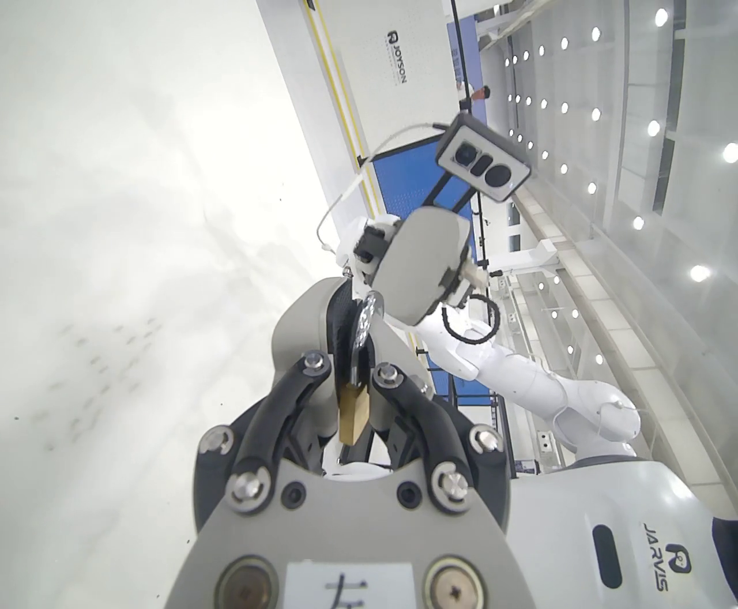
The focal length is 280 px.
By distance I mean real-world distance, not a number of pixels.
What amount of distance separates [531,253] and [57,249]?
6937 mm

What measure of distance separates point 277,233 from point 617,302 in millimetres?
5981

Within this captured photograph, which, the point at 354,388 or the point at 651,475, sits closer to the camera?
the point at 354,388

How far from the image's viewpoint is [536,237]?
593.3cm

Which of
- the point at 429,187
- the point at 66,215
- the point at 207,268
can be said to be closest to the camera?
the point at 66,215

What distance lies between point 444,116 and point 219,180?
2803 mm

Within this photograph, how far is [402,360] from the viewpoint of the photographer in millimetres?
103

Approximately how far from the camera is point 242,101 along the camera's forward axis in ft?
1.263

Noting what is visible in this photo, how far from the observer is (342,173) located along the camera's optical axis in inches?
103.34

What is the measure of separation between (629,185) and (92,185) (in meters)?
5.841

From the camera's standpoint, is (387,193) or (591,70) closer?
(387,193)

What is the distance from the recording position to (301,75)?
202.4 cm

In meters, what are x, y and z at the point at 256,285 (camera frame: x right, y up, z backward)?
(-0.144, 0.029, -0.389)

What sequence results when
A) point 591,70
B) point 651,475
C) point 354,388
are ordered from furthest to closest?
point 591,70, point 651,475, point 354,388

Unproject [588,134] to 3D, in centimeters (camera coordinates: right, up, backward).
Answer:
(381.2, 283.4, -426.7)

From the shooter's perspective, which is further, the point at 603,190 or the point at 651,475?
the point at 603,190

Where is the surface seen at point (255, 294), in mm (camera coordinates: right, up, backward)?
(-145, 15, -388)

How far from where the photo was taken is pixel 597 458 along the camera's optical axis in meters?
0.438

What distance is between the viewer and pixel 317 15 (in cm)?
223.9

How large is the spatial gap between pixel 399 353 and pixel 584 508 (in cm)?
48.2

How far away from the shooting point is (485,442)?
0.072 metres

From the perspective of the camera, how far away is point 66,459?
0.581 feet

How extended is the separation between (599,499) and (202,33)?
2.690 ft
